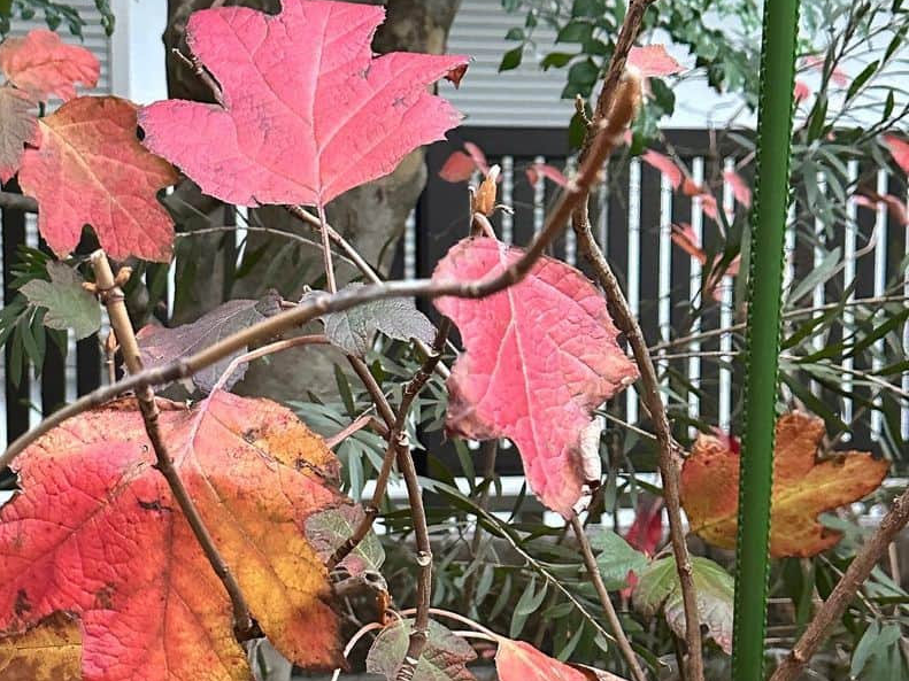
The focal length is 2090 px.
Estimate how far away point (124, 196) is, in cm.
93.5
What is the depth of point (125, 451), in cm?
72.7
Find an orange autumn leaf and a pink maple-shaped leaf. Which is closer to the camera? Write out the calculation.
Orange autumn leaf: pixel (163, 575), depth ≈ 71.5 cm
Pink maple-shaped leaf: pixel (298, 103), depth ≈ 78.9 cm
Depths: 71.5 < 78.9
Closer: orange autumn leaf
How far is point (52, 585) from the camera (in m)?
0.72
